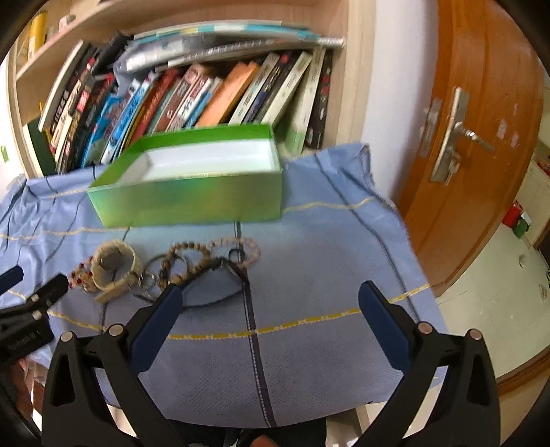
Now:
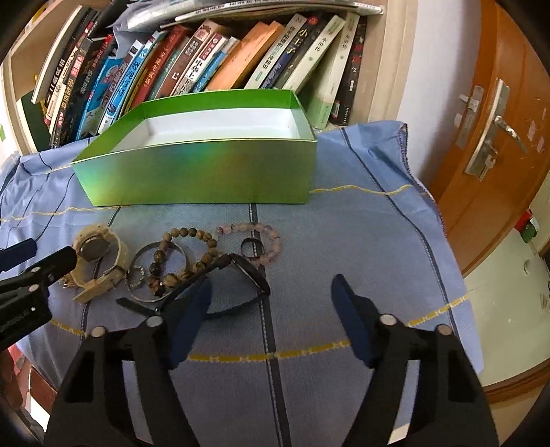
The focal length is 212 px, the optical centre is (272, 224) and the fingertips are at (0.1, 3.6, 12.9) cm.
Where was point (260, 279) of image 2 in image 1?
[243, 277]
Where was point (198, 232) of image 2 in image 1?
[196, 245]
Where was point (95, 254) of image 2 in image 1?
[111, 265]
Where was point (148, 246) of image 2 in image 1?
[156, 257]
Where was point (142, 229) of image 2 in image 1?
[150, 244]
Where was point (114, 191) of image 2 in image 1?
[124, 215]
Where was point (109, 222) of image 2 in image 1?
[122, 239]
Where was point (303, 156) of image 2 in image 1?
[272, 183]
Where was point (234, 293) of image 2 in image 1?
[223, 287]
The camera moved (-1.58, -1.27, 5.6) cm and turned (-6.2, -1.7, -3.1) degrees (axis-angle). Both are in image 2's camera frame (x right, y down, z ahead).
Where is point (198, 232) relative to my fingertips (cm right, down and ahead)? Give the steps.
In image 1: (196, 245)
Lens distortion: small
Corrected for the turn = (196, 245) rotated by (6.2, 1.7, 3.1) degrees = (203, 218)
Disparity in y = 218 − 232 = -14 px
Pixels from centre = 218 − 224 = -6 px
Depth = (focal length × move down − pixels from centre × move ahead) / disparity = (212 × (-1.27) − (-6) × 5.6) / (-14) = (-269.24 − (-33.6)) / (-14) = -235.64 / (-14) = 16.8 cm
Right of the camera ≈ -6.1 cm
Down from the camera ≈ 0.7 cm
From the fingertips = (right, down, depth) − fingertips = (-6.1, 0.7, 16.8) − (0.1, 3.6, 12.9) = (-6.2, -2.9, 3.9) cm
Would closing now pinch that exact spot? no
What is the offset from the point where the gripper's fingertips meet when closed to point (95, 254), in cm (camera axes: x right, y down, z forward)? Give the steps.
In image 1: (111, 265)
Lens distortion: too large to triangulate
Depth by eye ≈ 15.3 cm
Right of the camera ≈ -17.3 cm
Down from the camera ≈ 3.0 cm
From the fingertips = (right, down, depth) − fingertips = (-17.3, 3.0, 15.3) − (0.1, 3.6, 12.9) = (-17.4, -0.6, 2.4) cm
Would closing now pinch that exact spot? no
